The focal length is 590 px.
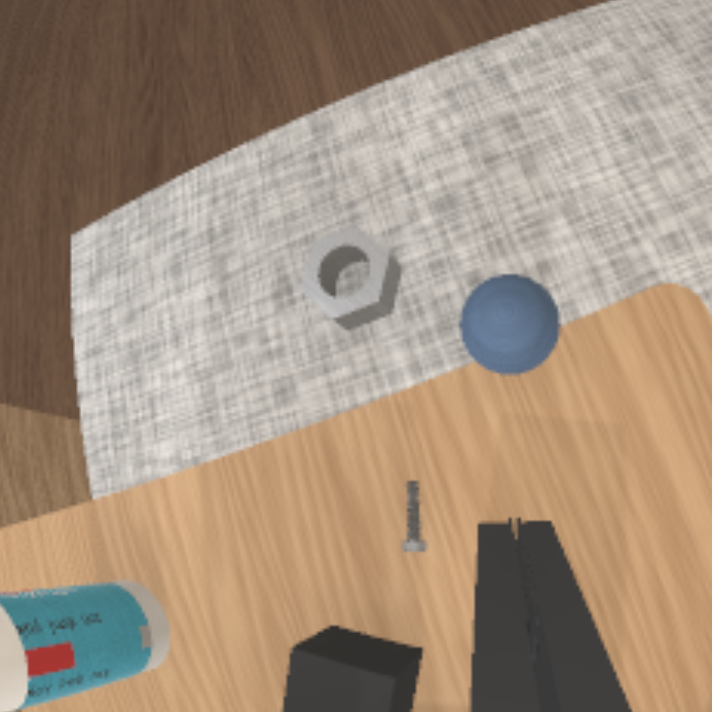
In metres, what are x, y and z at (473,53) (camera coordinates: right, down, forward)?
(0.060, -0.161, 0.281)

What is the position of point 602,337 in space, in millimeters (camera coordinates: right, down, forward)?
(102, -6, 231)

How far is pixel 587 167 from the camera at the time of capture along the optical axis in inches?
9.73

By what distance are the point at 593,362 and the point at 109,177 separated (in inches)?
66.09

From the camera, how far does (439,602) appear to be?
0.233m

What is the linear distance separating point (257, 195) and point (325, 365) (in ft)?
0.341

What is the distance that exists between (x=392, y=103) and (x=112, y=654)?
1.004 feet

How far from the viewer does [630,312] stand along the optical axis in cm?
22.8

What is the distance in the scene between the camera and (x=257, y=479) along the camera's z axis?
273 mm

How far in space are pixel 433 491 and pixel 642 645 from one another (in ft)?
0.362

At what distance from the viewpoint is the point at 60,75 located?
185.2 cm

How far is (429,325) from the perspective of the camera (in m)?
0.259

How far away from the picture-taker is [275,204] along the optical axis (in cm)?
30.2

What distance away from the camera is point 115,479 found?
0.993 feet

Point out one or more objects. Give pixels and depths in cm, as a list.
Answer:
- nut [331, 269]: 27.1 cm
- bolt [414, 522]: 23.7 cm
- ball [510, 325]: 20.6 cm
- bottle [7, 648]: 18.2 cm
- cube [349, 695]: 19.7 cm
